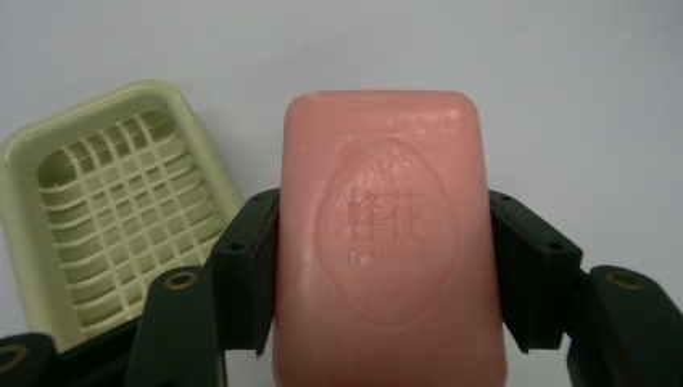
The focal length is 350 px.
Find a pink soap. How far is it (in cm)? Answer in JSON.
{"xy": [387, 308], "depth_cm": 6.8}
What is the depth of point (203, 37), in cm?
21.8
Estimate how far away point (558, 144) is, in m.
0.20
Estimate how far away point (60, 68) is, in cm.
20.7
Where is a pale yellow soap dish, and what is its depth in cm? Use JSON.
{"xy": [120, 197], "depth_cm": 16.2}
